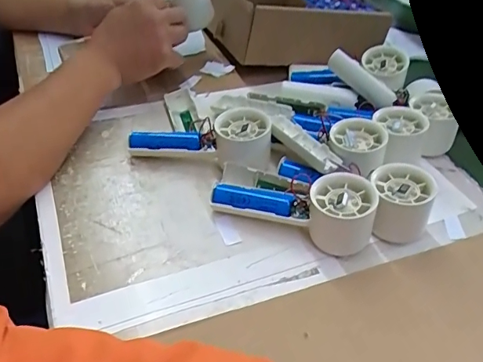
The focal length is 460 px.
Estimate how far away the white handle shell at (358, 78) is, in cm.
54.9
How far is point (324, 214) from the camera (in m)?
0.40
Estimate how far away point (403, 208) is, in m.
0.41
